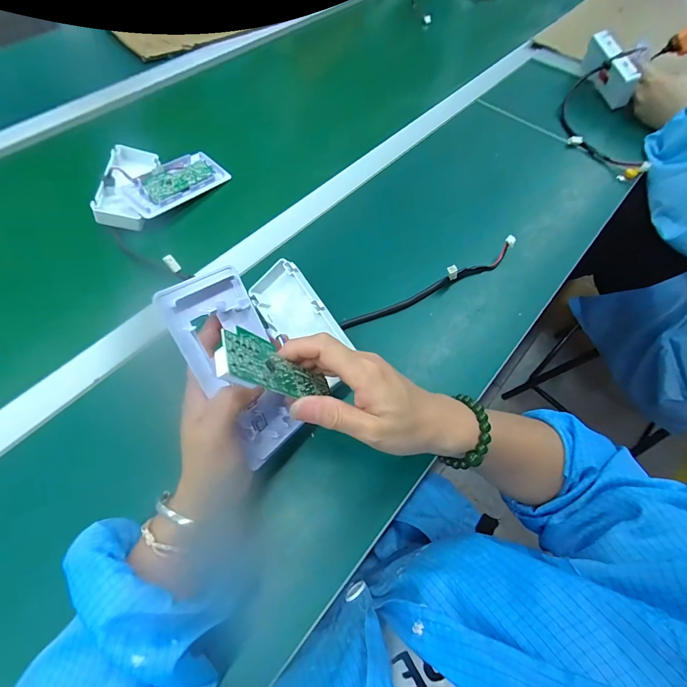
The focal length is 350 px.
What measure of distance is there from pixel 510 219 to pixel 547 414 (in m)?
0.467

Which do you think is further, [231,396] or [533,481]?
[533,481]

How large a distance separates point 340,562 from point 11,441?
0.326 metres

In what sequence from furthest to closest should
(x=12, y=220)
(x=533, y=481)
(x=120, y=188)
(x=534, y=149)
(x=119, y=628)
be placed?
1. (x=12, y=220)
2. (x=534, y=149)
3. (x=120, y=188)
4. (x=533, y=481)
5. (x=119, y=628)

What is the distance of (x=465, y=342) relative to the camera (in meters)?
0.393

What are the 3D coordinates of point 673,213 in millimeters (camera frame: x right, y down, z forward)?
(510, -201, 533)

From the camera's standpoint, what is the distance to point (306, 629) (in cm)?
26.1

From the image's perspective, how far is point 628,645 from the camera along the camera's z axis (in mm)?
152

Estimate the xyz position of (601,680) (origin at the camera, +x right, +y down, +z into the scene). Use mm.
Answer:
(107, 139, 143)

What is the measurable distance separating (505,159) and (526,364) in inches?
30.92

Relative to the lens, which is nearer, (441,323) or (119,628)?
(119,628)

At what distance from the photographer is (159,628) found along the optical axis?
0.640 ft

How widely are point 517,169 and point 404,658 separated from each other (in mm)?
713

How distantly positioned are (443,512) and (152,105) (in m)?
1.068

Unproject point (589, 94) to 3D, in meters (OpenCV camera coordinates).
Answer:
(0.442, -0.448, 0.622)

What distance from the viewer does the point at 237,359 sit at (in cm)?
18.6

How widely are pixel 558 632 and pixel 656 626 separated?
0.039 meters

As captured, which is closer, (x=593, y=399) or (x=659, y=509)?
(x=659, y=509)

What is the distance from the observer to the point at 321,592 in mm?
278

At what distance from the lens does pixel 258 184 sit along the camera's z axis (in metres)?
0.988

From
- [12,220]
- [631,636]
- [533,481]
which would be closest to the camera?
[631,636]

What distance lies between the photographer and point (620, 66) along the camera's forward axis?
585 mm

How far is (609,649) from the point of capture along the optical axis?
0.153m
